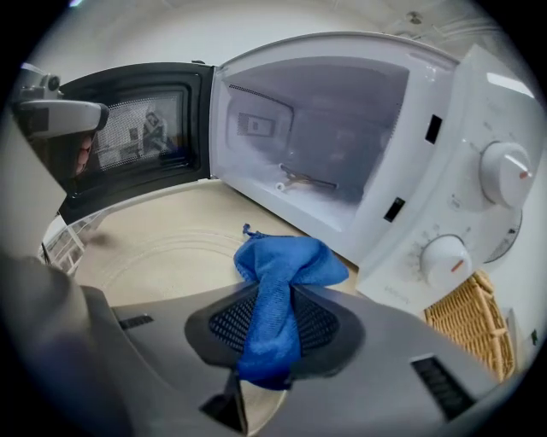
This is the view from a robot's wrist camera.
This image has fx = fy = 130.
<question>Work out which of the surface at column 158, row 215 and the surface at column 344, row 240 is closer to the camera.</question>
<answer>Of the surface at column 158, row 215 and the surface at column 344, row 240, the one in front from the camera's view is the surface at column 344, row 240.</answer>
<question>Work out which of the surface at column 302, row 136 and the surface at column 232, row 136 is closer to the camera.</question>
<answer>Of the surface at column 302, row 136 and the surface at column 232, row 136, the one in front from the camera's view is the surface at column 232, row 136.</answer>
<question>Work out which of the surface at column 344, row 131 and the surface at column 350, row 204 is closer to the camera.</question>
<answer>Of the surface at column 344, row 131 and the surface at column 350, row 204, the one in front from the camera's view is the surface at column 350, row 204.</answer>
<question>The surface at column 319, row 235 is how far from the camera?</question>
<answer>The distance between the lens and the surface at column 319, row 235 is 16.4 cm.</answer>
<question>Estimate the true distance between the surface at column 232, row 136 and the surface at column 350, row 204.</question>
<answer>The surface at column 232, row 136 and the surface at column 350, row 204 sit about 29.3 cm from each other.</answer>
